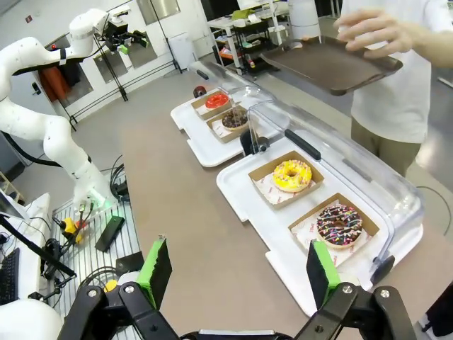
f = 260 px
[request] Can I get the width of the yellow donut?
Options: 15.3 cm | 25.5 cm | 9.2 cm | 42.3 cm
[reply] 9.2 cm
